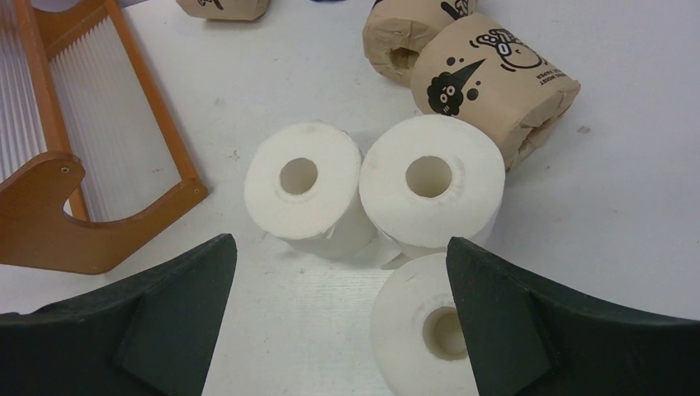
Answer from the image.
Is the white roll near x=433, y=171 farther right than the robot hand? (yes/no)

Yes

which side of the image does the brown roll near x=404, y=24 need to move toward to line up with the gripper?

Left

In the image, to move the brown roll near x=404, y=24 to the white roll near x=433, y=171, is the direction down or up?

Down

